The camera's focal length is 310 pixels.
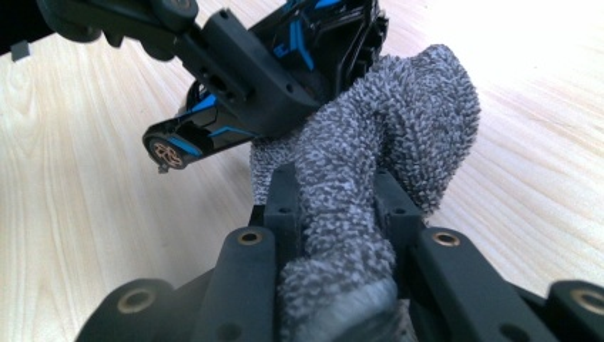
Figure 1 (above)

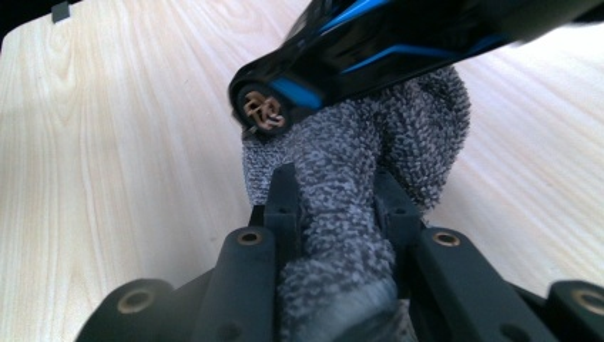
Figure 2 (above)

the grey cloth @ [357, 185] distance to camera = 8.2 cm.
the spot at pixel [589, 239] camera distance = 13.9 cm.
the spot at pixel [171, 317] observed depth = 5.6 cm.
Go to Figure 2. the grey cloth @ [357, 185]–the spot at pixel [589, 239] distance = 13.1 cm.
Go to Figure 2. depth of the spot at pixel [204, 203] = 18.5 cm.
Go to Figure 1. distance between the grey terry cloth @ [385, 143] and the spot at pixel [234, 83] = 5.1 cm.
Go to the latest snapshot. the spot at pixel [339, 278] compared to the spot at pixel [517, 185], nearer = The spot at pixel [339, 278].
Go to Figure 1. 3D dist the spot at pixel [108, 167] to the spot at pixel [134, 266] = 9.9 cm.
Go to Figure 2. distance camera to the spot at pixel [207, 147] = 21.1 cm.
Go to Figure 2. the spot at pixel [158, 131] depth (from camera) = 22.9 cm.
